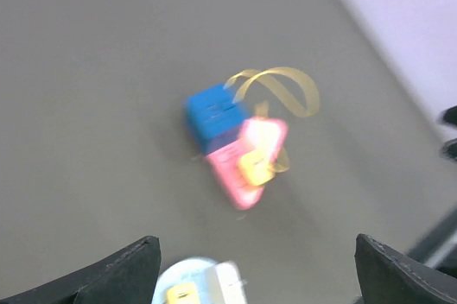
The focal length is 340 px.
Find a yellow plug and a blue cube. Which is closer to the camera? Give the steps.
Yellow plug: at (181, 298), depth ≈ 34.2 cm
Blue cube: at (216, 117), depth ≈ 41.3 cm
Depths: 34.2 < 41.3
Closer to the camera: yellow plug
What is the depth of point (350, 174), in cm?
58.4
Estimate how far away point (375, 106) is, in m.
0.670
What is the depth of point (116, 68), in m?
0.483
